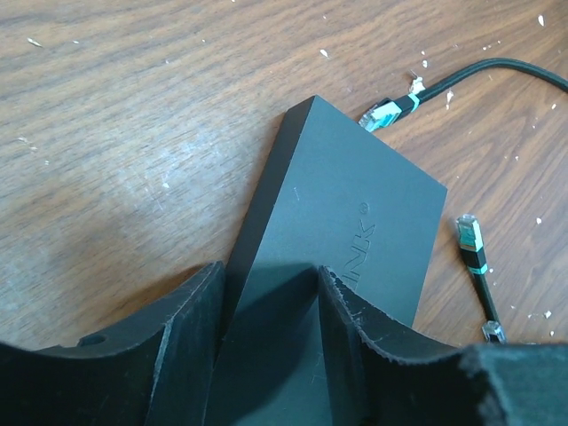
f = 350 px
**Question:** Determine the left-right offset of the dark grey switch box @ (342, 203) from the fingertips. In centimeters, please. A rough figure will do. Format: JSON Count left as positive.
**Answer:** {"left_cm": -3}

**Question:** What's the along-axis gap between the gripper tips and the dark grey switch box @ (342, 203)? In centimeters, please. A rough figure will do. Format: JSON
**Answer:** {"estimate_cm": 3}

